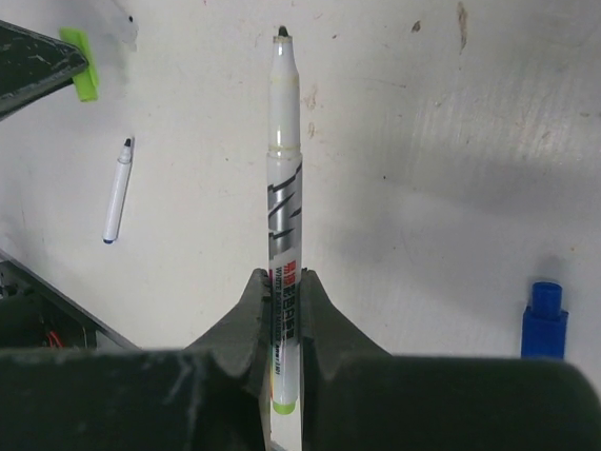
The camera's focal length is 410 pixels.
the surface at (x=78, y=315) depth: 0.378 m
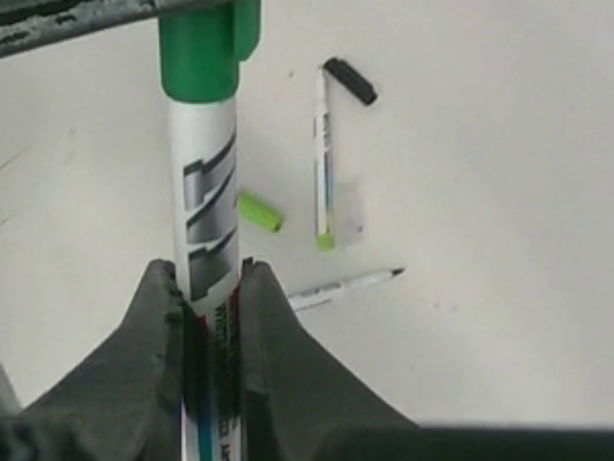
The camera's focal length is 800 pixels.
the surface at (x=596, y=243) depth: 0.471 m
